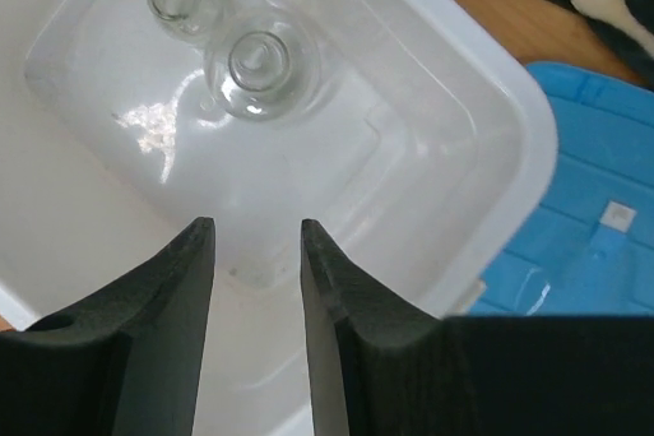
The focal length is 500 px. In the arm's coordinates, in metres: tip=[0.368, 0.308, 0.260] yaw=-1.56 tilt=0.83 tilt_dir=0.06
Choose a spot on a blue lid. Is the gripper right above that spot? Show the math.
Blue lid: pixel (603, 245)
Spot straight below the gripper: (286, 178)
Offset right in the image ≈ 0.238 m
Offset up in the image ≈ -0.048 m
Image right, in the arm's axes = (cos(yaw), sin(yaw)) = (cos(-1.56), sin(-1.56)) = (0.011, -1.000)
Image up, in the arm's axes = (-sin(yaw), cos(yaw)) = (1.000, 0.011)
Move = offset right · image right + offset up · image up = 0.238 · (0.011, -1.000) + (-0.048) · (1.000, 0.011) = (-0.045, -0.239) m
New position = tip + move = (0.368, 0.308) + (-0.045, -0.239) = (0.323, 0.069) m
Length of the move = √((-0.045)² + (-0.239)²) = 0.243 m
Lined up (within 0.02 m)? 0.243 ≥ 0.02, so no
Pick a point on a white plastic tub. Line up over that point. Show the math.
White plastic tub: pixel (19, 40)
Spot straight below the gripper: (286, 178)
Offset right in the image ≈ -0.215 m
Offset up in the image ≈ 0.109 m
Image right, in the arm's axes = (cos(yaw), sin(yaw)) = (cos(-1.56), sin(-1.56)) = (0.011, -1.000)
Image up, in the arm's axes = (-sin(yaw), cos(yaw)) = (1.000, 0.011)
Move = offset right · image right + offset up · image up = -0.215 · (0.011, -1.000) + 0.109 · (1.000, 0.011) = (0.107, 0.216) m
New position = tip + move = (0.368, 0.308) + (0.107, 0.216) = (0.475, 0.524) m
Length of the move = √(0.107² + 0.216²) = 0.241 m
Already lined up (within 0.02 m)? 0.241 ≥ 0.02, so no
